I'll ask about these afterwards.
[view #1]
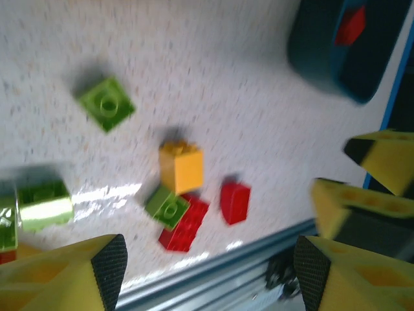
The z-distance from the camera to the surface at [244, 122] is 31.1 cm.
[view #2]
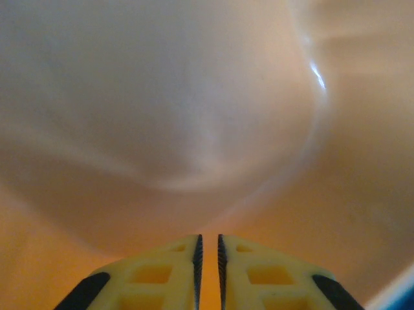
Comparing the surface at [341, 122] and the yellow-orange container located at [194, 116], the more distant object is the surface at [341, 122].
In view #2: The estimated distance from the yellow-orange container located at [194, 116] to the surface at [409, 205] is 11.3 cm.
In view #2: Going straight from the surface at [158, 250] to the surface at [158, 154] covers 4.7 cm.
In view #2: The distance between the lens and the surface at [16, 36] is 8.0 cm.
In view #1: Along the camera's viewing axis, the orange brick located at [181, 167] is 23.2 cm out.
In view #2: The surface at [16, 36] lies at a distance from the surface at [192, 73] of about 6.1 cm.
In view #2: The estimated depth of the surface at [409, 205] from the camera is 12.2 cm.
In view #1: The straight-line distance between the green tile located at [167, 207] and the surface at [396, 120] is 65.3 cm.
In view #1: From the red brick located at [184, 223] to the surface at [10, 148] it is 16.9 cm.
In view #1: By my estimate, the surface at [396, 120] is 62.5 cm from the camera.
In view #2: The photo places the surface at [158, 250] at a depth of 7.4 cm.
